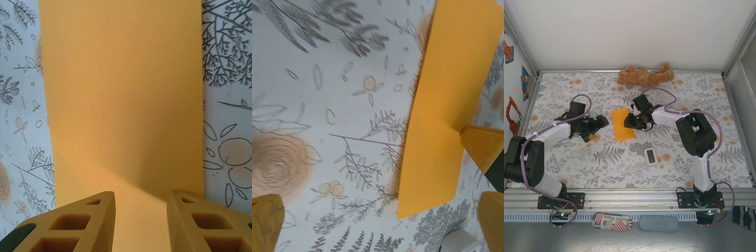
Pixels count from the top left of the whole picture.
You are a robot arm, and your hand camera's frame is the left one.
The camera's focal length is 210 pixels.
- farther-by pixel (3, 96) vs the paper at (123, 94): 7.1 cm
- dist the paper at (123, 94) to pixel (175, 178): 4.6 cm
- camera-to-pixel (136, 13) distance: 8.9 cm
